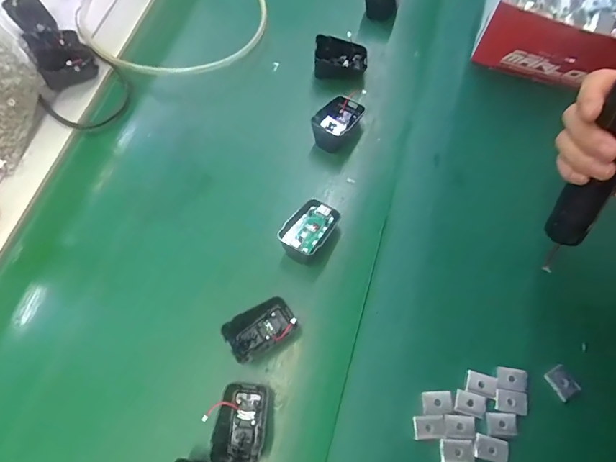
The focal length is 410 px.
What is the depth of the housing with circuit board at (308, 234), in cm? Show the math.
Endpoints: (327, 204), (287, 255)
Real span ~ 7.0 cm
Span in pixels = sqrt((327 - 287)**2 + (255 - 204)**2) = 65 px
Distance = focal length * real span / span in pixels = 410 * 7.0 / 65 = 44.2 cm
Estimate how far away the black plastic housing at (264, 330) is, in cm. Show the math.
Endpoints: (229, 345), (290, 309)
Real span ~ 6.9 cm
Span in pixels = sqrt((290 - 229)**2 + (345 - 309)**2) = 71 px
Distance = focal length * real span / span in pixels = 410 * 6.9 / 71 = 39.8 cm
